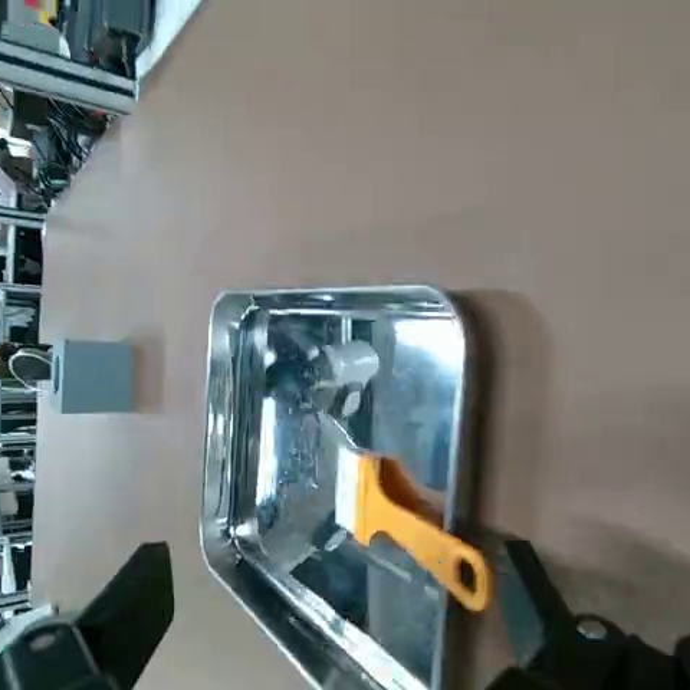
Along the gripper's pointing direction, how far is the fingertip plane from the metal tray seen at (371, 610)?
11.8 centimeters
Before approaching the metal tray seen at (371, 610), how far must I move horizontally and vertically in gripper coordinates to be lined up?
right by 0.8 centimeters, down by 9.4 centimeters
